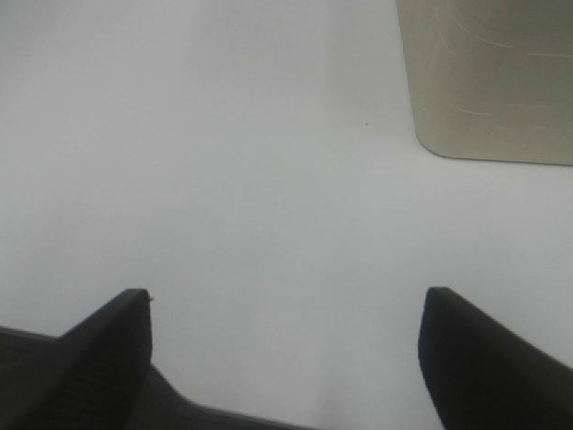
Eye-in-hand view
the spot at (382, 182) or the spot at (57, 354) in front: the spot at (57, 354)
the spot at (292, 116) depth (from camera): 43 centimetres
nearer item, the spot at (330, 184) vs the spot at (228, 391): the spot at (228, 391)
